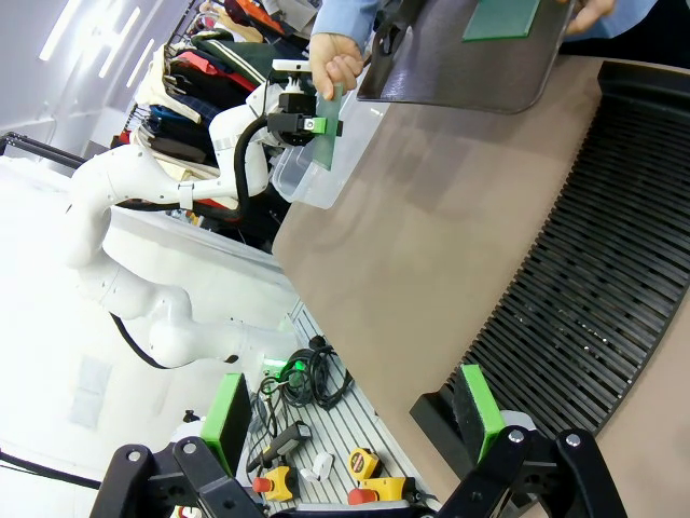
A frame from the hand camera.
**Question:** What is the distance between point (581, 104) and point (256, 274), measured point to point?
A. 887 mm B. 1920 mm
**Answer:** B

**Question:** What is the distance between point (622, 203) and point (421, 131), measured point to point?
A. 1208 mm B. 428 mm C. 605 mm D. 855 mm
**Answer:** B

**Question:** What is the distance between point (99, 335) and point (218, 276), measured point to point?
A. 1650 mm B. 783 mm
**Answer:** B

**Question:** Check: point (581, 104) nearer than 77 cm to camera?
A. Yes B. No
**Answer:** A

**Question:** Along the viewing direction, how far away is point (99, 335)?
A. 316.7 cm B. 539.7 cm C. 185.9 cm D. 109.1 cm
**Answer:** C

